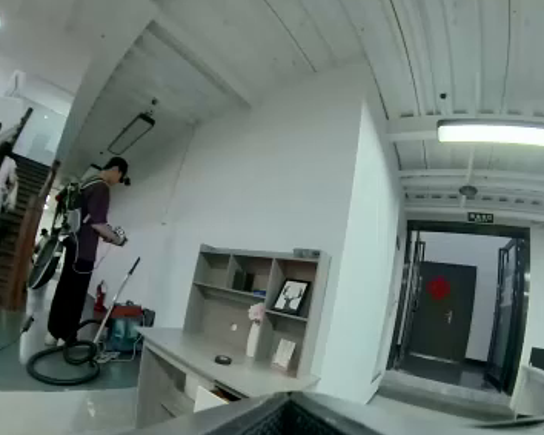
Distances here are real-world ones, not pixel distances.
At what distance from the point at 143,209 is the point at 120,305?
1.469 meters

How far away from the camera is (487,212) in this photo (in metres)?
2.238

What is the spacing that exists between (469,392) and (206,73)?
4720 mm

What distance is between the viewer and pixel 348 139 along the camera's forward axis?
1393 millimetres

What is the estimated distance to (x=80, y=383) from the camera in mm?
917

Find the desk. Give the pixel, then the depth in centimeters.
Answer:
(203, 357), 90.6 centimeters

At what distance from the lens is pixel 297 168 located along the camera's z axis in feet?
5.008

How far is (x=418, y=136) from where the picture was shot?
6.295 ft

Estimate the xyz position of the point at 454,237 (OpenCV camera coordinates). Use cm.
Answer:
(314.9, 18.8, 342.1)

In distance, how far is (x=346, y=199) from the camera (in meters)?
1.231

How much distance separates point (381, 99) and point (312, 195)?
1326mm

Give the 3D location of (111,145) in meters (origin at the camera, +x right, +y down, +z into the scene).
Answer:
(-2.132, -1.068, 2.873)

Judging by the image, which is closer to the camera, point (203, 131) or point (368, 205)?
point (368, 205)

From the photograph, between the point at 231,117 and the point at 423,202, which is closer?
the point at 231,117

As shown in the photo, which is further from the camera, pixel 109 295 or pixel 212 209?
pixel 109 295

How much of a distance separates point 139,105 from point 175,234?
1756mm

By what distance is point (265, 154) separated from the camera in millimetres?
1781

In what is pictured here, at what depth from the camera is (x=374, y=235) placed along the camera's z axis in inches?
62.67
